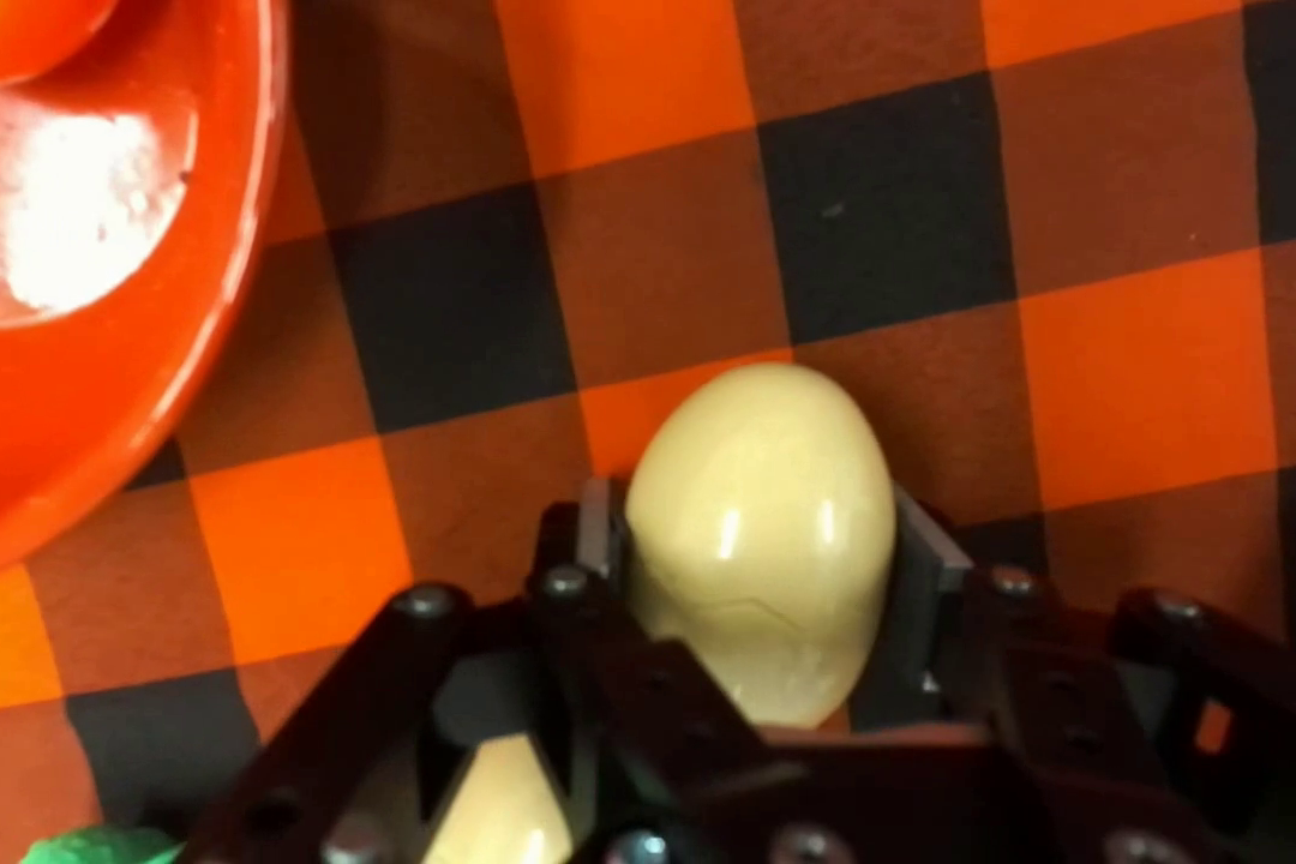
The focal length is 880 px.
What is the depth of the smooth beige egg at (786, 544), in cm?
14.3
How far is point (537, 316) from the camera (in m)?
0.163
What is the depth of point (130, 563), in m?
0.180
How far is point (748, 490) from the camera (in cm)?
13.9
